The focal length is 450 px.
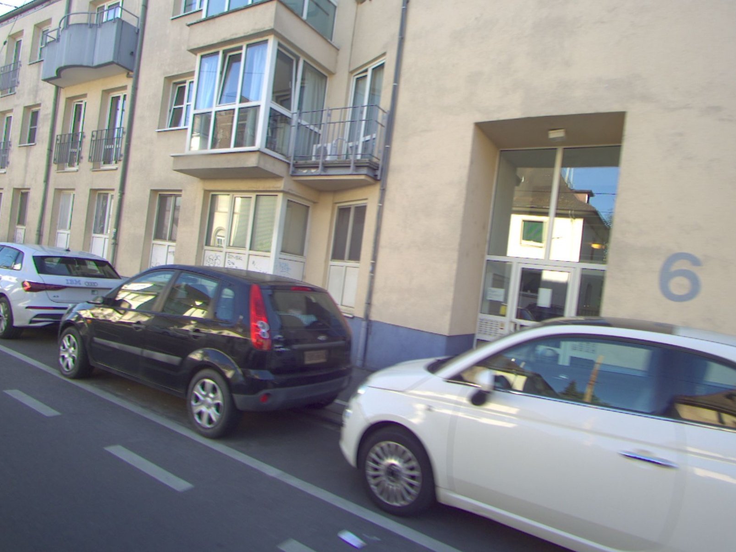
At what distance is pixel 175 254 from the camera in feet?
35.5

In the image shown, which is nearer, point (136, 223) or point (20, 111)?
point (136, 223)

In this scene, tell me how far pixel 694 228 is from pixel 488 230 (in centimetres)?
324

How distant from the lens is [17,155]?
16.2 metres

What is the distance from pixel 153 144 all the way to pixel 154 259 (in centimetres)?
274

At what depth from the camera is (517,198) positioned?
9.45 m

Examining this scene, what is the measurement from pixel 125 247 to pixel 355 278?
22.2 feet

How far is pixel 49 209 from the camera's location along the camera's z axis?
14565mm

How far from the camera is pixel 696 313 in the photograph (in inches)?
213

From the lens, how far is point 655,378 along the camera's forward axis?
2.41m

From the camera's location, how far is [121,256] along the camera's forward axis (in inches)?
475

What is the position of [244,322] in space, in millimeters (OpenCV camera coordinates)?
(-1093, 402, 4093)

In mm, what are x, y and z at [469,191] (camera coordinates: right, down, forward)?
(1640, -1304, 7232)

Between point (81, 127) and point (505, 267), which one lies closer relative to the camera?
point (505, 267)

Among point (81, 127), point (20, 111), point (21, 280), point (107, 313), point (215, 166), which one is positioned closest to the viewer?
point (107, 313)

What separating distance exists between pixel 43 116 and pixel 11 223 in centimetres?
375

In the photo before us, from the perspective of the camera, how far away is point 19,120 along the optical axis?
16391 millimetres

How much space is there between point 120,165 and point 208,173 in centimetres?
455

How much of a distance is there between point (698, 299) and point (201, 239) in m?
9.41

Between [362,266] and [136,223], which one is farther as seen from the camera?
[136,223]

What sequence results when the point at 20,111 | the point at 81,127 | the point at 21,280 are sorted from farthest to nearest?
1. the point at 20,111
2. the point at 81,127
3. the point at 21,280

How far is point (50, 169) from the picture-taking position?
580 inches

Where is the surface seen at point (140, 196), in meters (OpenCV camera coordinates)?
(-5.77, -1.93, 11.89)
